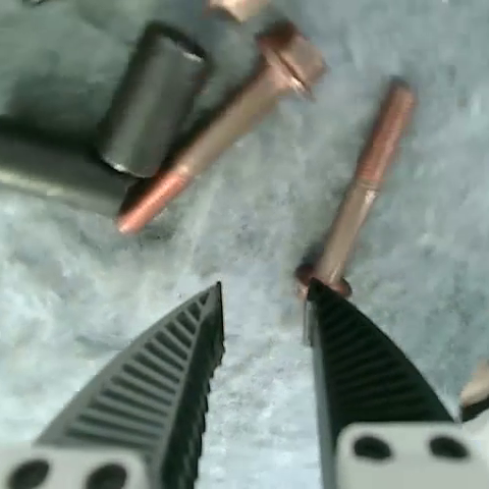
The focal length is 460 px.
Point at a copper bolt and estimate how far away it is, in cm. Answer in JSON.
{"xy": [293, 65], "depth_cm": 12.5}
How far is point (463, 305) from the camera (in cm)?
20.2
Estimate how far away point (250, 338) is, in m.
0.186
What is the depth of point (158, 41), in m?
0.114
